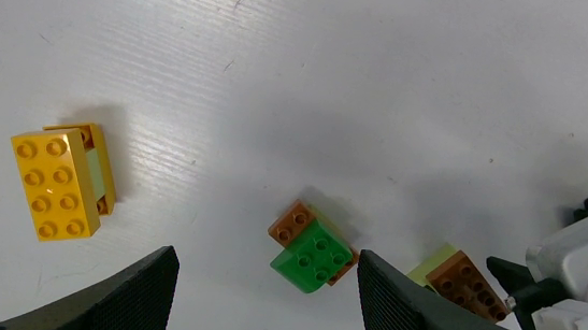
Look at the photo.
After a horizontal flip of the image, would the yellow brick at 56,183 sit on the right side of the brown brick at 459,278?
Yes
If the items were numbered upward starting from the bottom of the picture, which of the yellow brick at 56,183 or the brown brick at 459,278 gets the smaller number?
The brown brick
Which side of the brown brick at 459,278, left or right in the camera view, faces away from the yellow brick at 56,183?
Right
